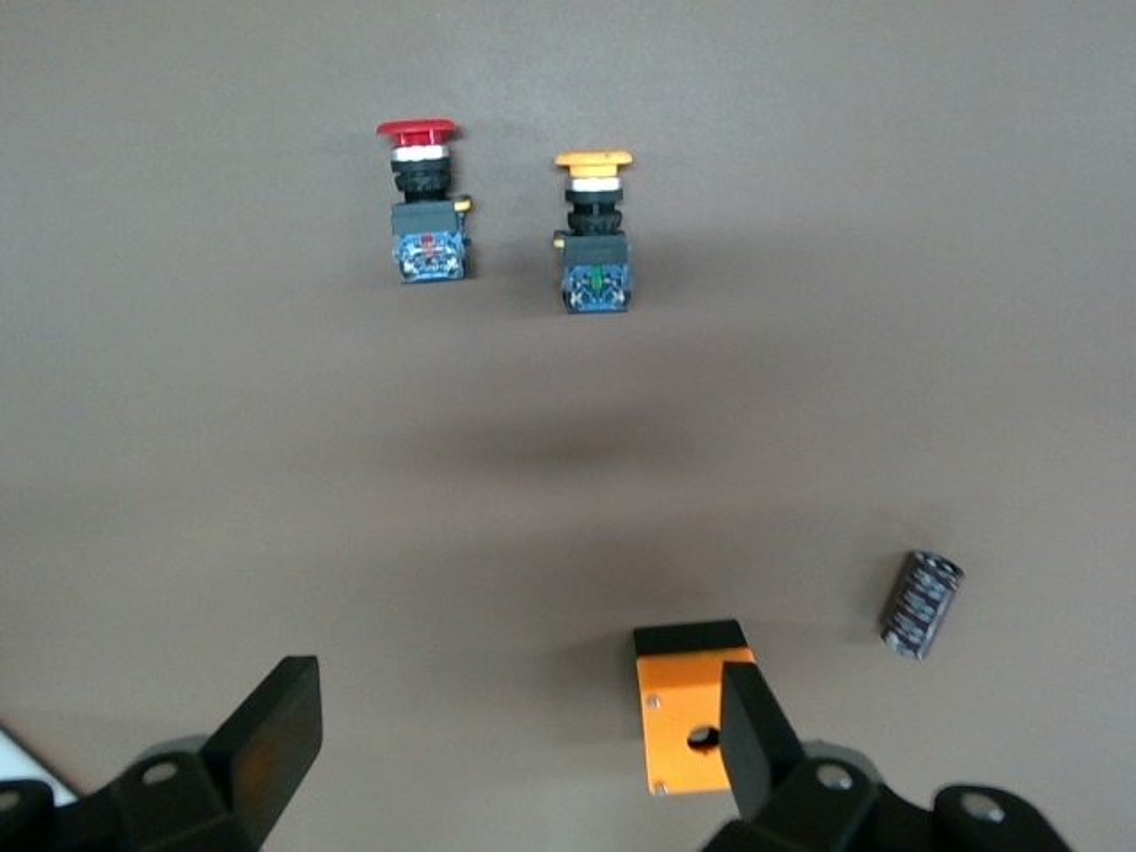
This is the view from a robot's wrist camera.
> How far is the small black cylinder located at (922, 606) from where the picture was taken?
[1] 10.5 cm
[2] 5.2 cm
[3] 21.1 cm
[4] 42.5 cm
4
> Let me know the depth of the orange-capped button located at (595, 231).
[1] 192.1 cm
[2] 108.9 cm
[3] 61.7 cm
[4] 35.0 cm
4
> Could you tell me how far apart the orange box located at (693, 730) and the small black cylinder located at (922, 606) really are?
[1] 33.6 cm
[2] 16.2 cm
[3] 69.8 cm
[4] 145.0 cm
2
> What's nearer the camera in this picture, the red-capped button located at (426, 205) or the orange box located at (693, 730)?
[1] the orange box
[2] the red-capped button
2
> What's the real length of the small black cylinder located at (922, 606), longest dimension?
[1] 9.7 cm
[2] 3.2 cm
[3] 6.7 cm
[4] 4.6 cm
3
